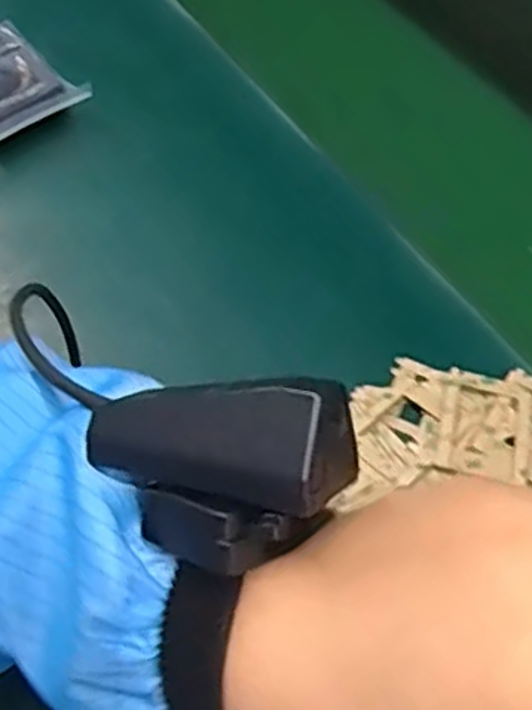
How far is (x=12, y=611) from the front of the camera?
25.2cm

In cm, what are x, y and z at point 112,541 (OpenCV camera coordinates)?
(-4.2, 5.0, 23.5)

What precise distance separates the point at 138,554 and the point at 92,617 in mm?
20

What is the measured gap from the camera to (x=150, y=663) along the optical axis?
0.235 meters

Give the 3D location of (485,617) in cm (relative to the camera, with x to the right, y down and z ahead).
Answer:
(4.4, 5.3, 19.3)

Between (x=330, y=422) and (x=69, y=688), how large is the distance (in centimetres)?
10.0

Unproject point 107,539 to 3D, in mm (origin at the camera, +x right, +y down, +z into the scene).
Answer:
(-43, 49, 235)

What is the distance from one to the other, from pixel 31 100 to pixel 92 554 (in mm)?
382

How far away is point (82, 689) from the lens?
0.236 meters

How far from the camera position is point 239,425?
0.734ft

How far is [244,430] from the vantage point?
223mm

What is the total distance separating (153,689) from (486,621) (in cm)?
9.3

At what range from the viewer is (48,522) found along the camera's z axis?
253 millimetres

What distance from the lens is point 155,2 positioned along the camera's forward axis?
577 mm

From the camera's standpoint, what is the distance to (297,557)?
0.236 m

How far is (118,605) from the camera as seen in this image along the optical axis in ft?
0.757
